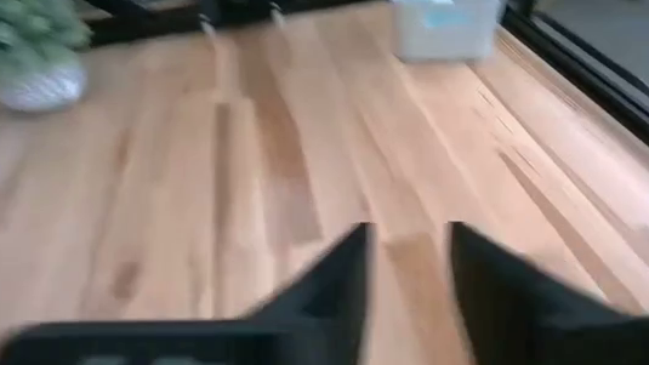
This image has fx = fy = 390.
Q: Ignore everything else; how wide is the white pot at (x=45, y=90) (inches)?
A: roughly 1.8 in
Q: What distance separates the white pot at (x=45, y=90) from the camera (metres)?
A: It's roughly 0.440 m from the lens.
